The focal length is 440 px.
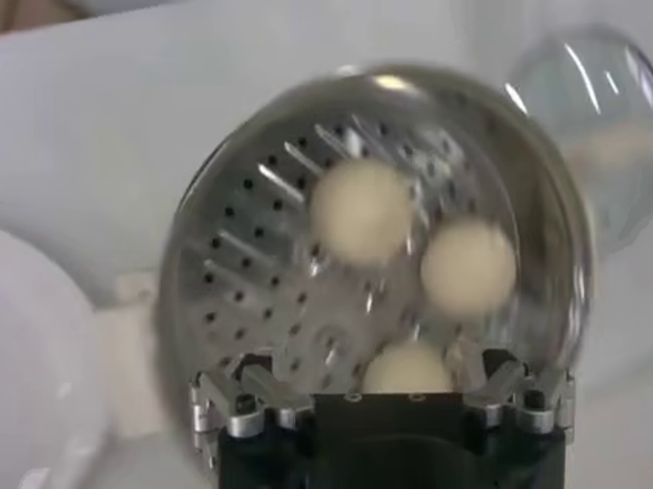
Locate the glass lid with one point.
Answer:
[605,113]

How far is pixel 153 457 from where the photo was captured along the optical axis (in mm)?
460

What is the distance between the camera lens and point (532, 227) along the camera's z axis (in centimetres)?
34.1

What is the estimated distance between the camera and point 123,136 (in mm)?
416

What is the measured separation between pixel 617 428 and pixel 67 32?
0.760 meters

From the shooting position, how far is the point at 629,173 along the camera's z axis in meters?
0.572

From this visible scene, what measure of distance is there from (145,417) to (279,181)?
0.168 m

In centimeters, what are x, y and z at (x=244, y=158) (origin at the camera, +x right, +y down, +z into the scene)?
(-5.4, -5.7, 29.7)

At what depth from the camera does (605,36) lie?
0.545 m

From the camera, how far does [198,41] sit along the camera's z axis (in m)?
0.424

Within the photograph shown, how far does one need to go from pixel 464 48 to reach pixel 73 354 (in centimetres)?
51.4

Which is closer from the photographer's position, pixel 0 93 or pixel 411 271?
pixel 411 271

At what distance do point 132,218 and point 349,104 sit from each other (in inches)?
9.56

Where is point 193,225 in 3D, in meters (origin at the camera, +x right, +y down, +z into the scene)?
(-0.085, -0.012, 0.289)

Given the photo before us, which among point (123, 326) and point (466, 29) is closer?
point (123, 326)

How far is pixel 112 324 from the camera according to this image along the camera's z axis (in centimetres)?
25.1

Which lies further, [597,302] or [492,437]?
[597,302]

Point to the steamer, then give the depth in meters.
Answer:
[246, 227], 0.305 meters

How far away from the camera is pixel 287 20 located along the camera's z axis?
44.3 cm
